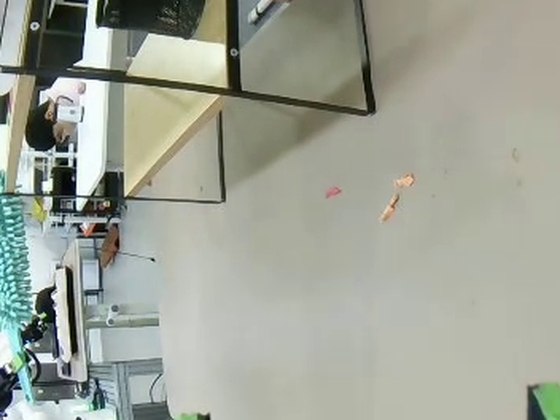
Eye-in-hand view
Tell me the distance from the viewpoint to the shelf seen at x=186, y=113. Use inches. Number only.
23.3
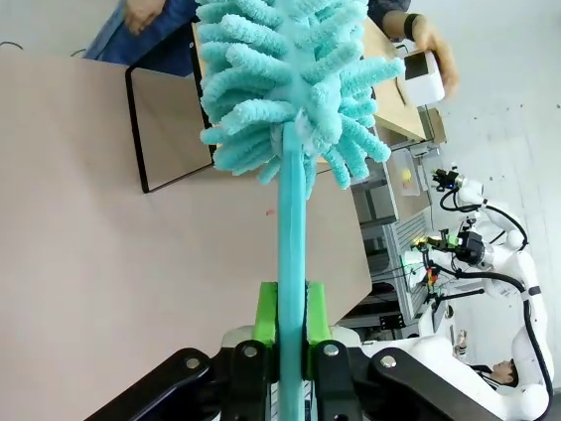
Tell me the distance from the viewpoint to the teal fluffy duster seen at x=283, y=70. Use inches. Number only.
4.7
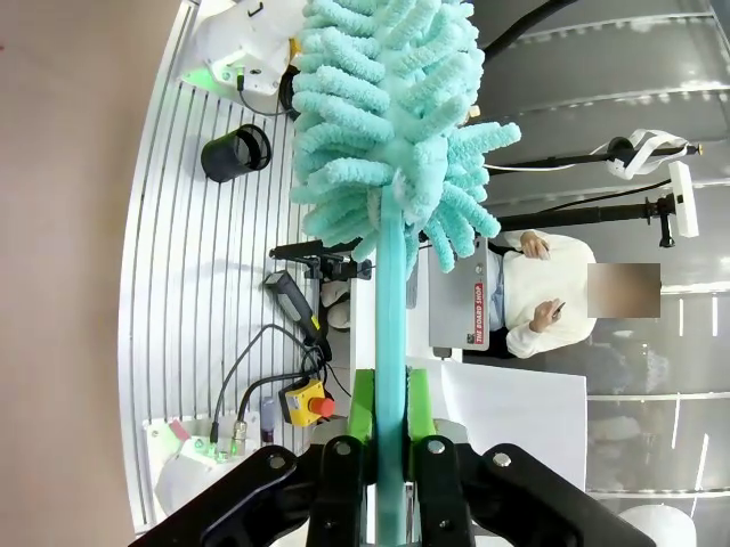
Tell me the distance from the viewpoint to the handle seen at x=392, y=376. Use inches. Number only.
4.8
